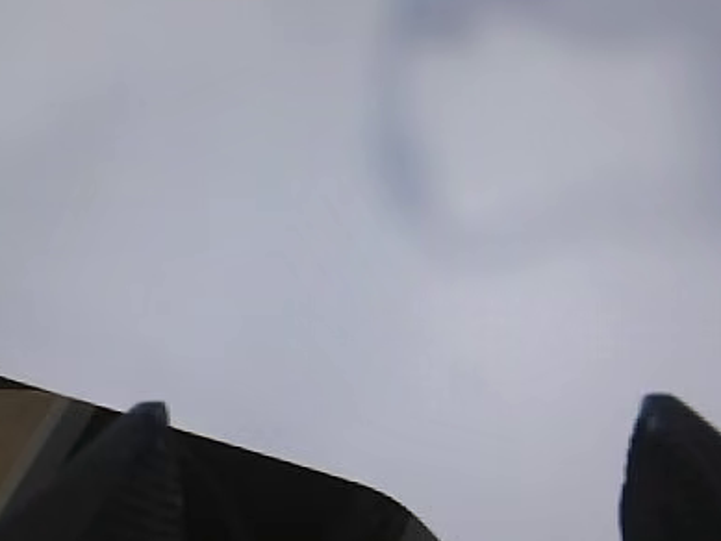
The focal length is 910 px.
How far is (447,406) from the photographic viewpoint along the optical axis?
0.326 m

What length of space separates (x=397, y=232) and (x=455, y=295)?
30mm

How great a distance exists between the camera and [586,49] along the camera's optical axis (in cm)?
28.7

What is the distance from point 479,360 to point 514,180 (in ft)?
0.213

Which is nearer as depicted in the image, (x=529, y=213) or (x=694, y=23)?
(x=694, y=23)

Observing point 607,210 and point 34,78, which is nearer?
point 607,210

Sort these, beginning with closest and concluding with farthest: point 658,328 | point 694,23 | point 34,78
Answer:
point 694,23 < point 658,328 < point 34,78

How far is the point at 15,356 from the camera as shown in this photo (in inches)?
14.22

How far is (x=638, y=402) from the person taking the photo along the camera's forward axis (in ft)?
1.017

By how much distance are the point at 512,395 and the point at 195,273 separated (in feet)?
0.403

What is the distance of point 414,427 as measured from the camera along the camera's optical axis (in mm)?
331

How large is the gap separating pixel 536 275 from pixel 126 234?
0.150 metres

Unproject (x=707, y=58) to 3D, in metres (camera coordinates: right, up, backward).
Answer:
(0.109, 0.067, -0.279)

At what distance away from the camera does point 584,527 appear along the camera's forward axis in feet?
1.066

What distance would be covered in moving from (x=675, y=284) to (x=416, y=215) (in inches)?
3.53

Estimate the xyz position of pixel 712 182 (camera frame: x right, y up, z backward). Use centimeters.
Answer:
(11.3, 2.8, -28.8)

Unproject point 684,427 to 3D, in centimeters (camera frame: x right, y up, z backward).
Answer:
(3.8, -1.8, -10.6)

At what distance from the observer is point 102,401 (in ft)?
1.171

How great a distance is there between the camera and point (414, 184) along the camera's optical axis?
31.0 centimetres

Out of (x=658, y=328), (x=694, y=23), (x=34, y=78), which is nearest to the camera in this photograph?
(x=694, y=23)

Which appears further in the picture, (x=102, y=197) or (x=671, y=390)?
(x=102, y=197)

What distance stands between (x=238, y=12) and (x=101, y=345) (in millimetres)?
136

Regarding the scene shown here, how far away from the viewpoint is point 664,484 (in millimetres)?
104
